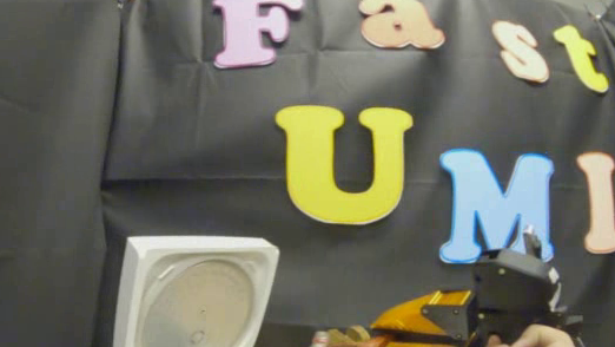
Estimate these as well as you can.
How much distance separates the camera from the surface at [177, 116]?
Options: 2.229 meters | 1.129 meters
1.129 meters
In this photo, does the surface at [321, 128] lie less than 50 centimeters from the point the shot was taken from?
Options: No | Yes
No
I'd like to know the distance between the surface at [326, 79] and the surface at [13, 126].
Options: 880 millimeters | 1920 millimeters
880 millimeters
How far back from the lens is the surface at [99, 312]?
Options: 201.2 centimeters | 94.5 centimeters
94.5 centimeters
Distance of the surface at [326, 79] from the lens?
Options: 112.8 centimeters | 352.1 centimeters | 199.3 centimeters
112.8 centimeters
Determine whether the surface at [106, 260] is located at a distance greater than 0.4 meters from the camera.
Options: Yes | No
Yes
